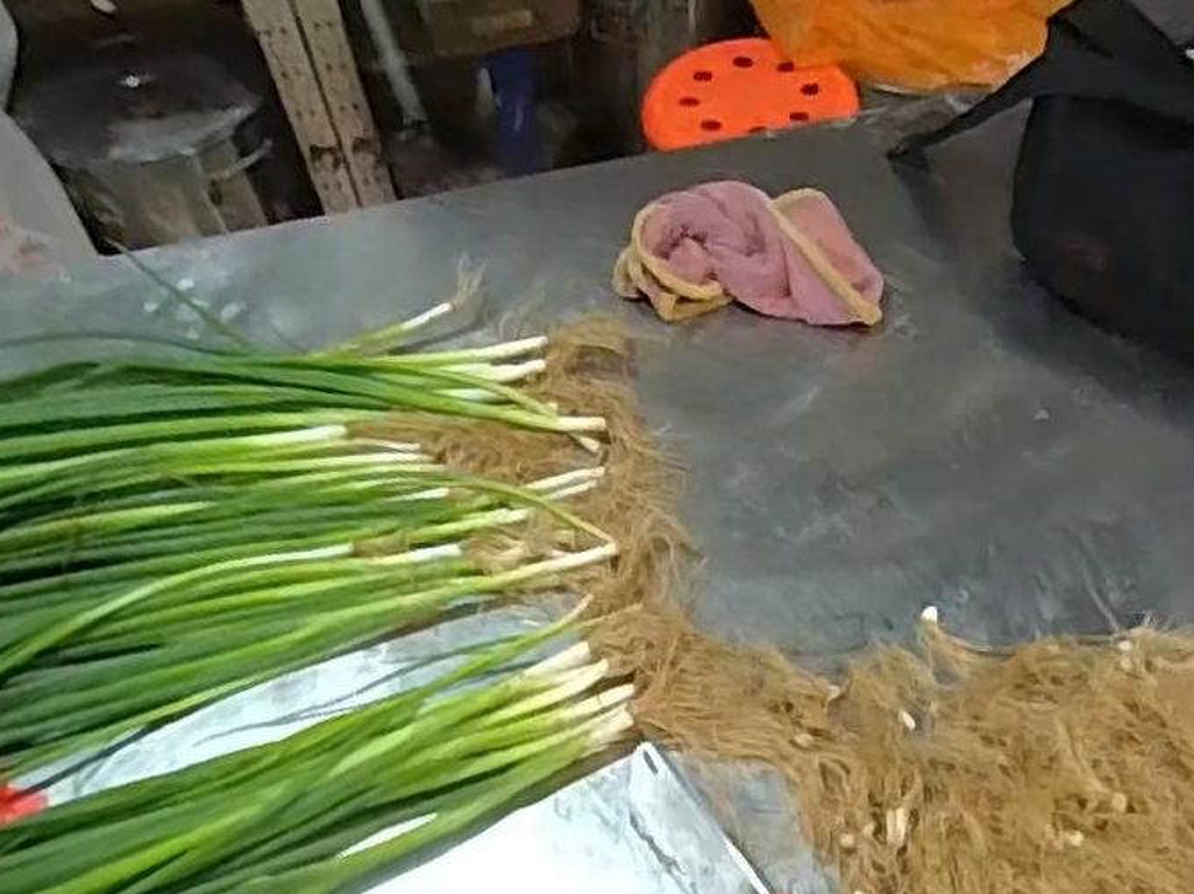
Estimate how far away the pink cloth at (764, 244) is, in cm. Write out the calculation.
Endpoints: (614, 271), (884, 280)
True size ≈ 15.7 cm
Size in the image = √((884 − 614)² + (280 − 271)²) = 270 px
Focal length ≈ 1080 px
Depth = focal length × true size / size in the image = 1080 × 15.7 / 270 = 62.8 cm
